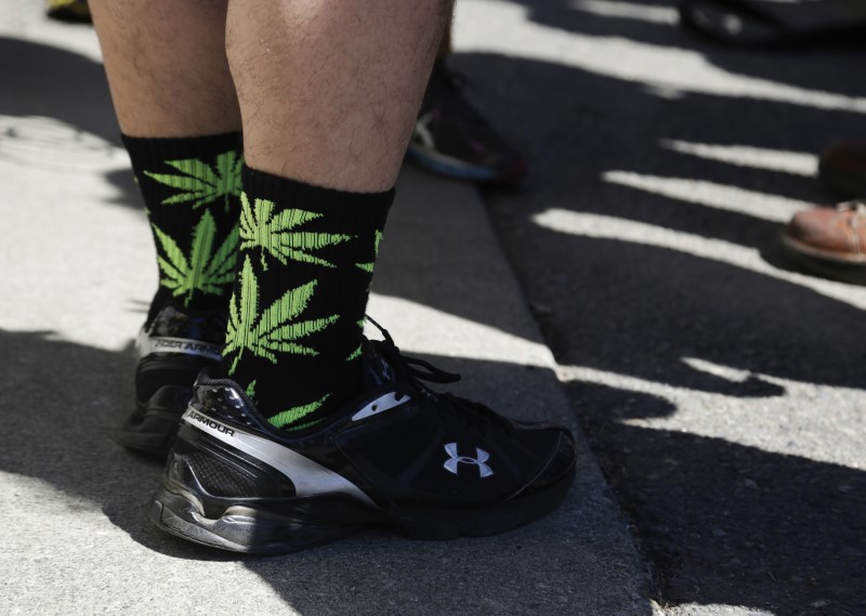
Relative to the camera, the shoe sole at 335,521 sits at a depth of 45.3 in.
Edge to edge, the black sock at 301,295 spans 3.5 in.
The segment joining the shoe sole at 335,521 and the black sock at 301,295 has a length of 6.6 in.
